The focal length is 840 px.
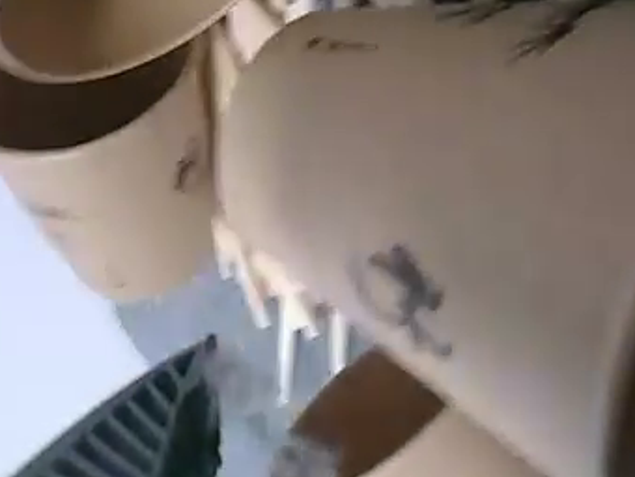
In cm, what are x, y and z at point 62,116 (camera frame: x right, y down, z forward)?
(-8.0, -3.8, 26.0)

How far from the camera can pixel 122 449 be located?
0.103 metres

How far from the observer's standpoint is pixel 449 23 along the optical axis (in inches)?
5.22

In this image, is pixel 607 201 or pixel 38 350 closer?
pixel 607 201

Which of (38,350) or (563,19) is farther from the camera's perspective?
(38,350)

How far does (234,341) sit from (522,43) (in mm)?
303

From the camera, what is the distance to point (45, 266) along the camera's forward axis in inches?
19.76

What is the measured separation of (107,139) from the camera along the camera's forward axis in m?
0.216

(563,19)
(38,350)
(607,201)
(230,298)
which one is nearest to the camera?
(607,201)

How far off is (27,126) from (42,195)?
0.090 ft

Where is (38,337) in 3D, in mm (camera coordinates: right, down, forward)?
(-168, 60, 504)

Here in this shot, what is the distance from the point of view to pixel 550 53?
0.112 meters

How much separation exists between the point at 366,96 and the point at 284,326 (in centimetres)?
20.0

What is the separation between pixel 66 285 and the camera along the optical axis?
1.674 ft

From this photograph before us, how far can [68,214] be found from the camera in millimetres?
240

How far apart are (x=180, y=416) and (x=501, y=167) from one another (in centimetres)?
5.3

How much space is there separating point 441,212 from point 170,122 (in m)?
0.134

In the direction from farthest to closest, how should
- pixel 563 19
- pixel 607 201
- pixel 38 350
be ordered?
pixel 38 350
pixel 563 19
pixel 607 201

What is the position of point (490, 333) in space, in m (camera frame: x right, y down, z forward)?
(0.022, 0.012, 0.111)

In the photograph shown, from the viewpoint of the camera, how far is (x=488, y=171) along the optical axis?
110 mm

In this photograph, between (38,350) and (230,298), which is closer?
(230,298)

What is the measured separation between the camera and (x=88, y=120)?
266 mm

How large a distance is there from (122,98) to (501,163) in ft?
0.607
